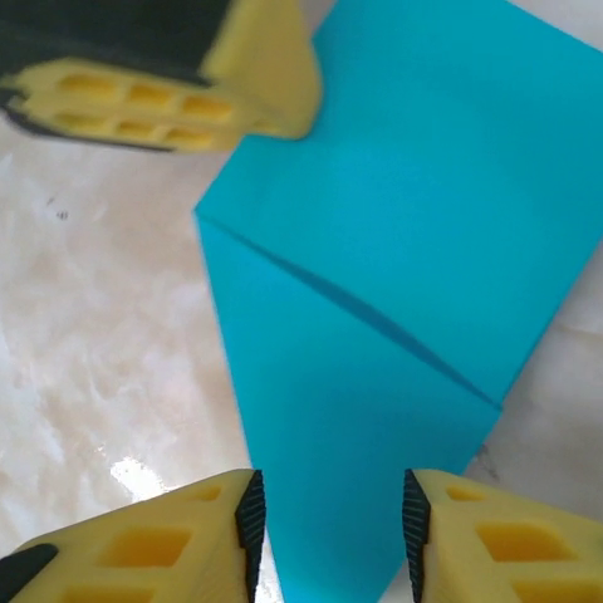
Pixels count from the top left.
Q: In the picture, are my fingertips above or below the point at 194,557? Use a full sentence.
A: In the picture, the fingertips are above the point at 194,557.
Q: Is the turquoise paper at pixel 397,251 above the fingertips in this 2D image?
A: Yes.
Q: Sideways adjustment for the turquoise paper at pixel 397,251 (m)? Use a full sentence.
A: Taken left-right from the claw, the turquoise paper at pixel 397,251 is located 0.017 metres right.
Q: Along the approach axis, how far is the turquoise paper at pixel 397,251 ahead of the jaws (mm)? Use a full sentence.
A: The forward offset of the turquoise paper at pixel 397,251 from the gripper's fingertips along the tool axis is 53 millimetres.
